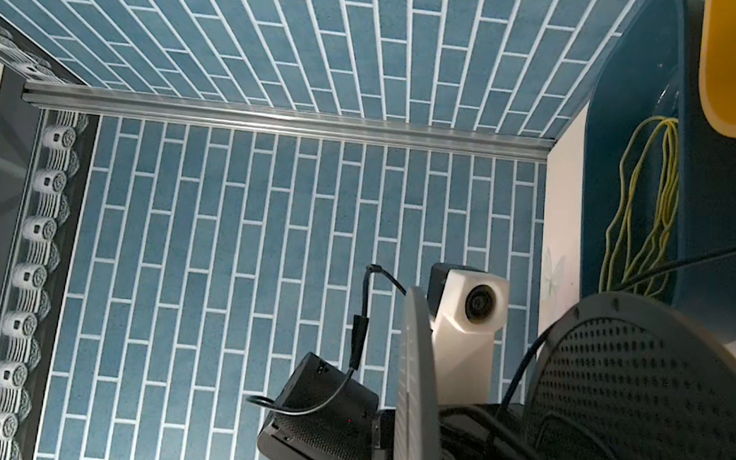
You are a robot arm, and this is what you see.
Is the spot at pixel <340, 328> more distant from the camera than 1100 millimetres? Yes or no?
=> no
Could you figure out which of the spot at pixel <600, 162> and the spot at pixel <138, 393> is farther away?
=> The spot at pixel <138, 393> is further.
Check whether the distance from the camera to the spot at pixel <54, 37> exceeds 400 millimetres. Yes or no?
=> yes
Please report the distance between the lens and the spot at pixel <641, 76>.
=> I'd say 410 millimetres.
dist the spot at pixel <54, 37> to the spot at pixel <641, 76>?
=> Approximately 808 millimetres.
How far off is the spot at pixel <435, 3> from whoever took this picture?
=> 581 millimetres from the camera.
